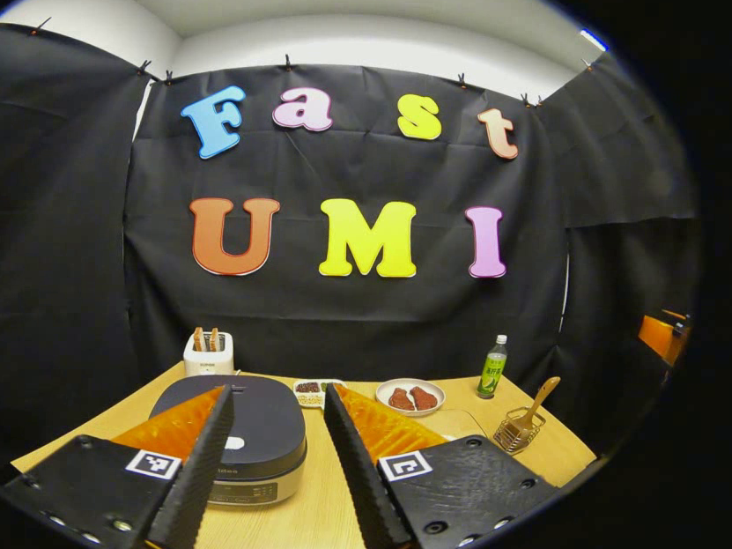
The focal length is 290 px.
The picture puts the spot at 165,93 at a depth of 71.9cm.
Relative to the camera, the spot at 458,133 is deeper than the spot at 83,182 by 50.0cm.
The distance from the camera to the spot at 329,278 is 95.3cm.
The distance between the lens and the spot at 333,457 is 44.9cm.
The picture puts the spot at 232,100 at a depth of 81.3cm.
The estimated distance from the spot at 458,133 to the spot at 165,93 is 126.4cm.
Relative to the camera, the spot at 453,344 sits at a depth of 103.7cm.
